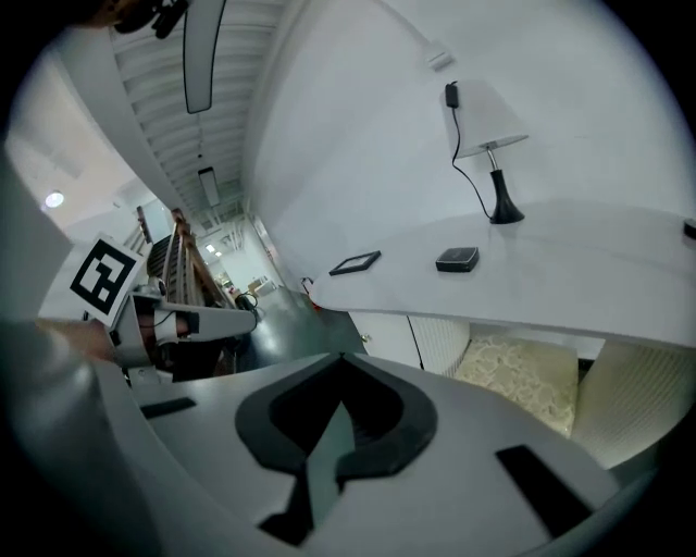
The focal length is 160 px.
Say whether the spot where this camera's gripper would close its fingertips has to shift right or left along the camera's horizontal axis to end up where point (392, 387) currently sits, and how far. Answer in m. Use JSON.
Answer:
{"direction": "right", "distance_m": 0.027}

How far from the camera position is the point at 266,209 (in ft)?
7.073

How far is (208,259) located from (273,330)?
2978mm

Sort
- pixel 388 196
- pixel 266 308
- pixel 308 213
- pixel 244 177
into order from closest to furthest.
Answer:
pixel 388 196
pixel 308 213
pixel 244 177
pixel 266 308

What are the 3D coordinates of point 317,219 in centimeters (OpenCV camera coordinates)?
(-24.6, -46.5, 132.8)

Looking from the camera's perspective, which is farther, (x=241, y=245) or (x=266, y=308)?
(x=241, y=245)

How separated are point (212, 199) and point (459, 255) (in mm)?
3353

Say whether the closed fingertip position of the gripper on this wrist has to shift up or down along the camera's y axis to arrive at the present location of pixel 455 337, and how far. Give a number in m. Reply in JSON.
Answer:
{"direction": "down", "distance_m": 0.125}

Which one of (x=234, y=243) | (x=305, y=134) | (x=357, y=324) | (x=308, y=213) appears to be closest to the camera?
(x=357, y=324)

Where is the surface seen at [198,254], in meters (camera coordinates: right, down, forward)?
(-2.428, -0.341, 2.161)

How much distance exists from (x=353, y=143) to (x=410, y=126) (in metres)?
0.319

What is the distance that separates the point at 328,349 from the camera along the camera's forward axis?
136.9 cm

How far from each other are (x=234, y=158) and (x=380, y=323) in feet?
10.250

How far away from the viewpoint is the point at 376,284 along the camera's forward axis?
1.162ft

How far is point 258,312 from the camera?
123.94 inches

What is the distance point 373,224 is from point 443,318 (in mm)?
805

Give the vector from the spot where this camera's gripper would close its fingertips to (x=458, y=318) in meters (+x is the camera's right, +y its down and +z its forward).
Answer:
(0.145, 0.001, 0.071)

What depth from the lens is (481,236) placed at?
0.329 m

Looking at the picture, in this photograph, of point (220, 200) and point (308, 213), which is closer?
point (308, 213)

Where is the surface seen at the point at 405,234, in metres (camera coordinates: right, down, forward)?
(0.243, -0.168, 0.653)

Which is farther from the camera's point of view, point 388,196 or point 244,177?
point 244,177

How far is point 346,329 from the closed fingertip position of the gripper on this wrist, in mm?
1521

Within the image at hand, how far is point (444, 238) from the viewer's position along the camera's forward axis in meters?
0.419

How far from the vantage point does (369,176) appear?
2.516 feet

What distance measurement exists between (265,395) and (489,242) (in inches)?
17.00

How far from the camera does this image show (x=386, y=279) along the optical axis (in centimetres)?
35.7

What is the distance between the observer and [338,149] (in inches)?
31.45
